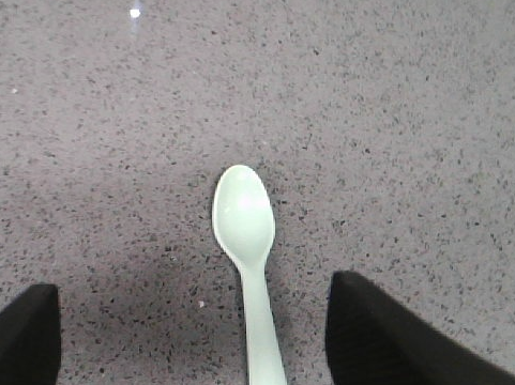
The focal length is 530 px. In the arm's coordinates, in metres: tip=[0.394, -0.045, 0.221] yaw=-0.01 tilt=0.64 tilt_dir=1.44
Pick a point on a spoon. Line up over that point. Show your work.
Spoon: at (242, 210)
Where the gripper would land: (157, 314)
Error right in the image: about 0.044 m
Error up in the image: about 0.054 m
Image right, in the arm's axes = (cos(yaw), sin(yaw)) = (cos(-0.01), sin(-0.01)) = (1.000, -0.010)
Image up, in the arm's axes = (-sin(yaw), cos(yaw)) = (0.010, 1.000)
Move = error right * image right + error up * image up = 0.044 * (1.000, -0.010) + 0.054 * (0.010, 1.000) = (0.045, 0.054) m
Target = tip + move = (0.394, -0.045) + (0.045, 0.054) = (0.439, 0.009) m
Length of the move = sqrt(0.045^2 + 0.054^2) = 0.070 m
Lined up to begin with (within 0.02 m)? 0.070 >= 0.02, so no
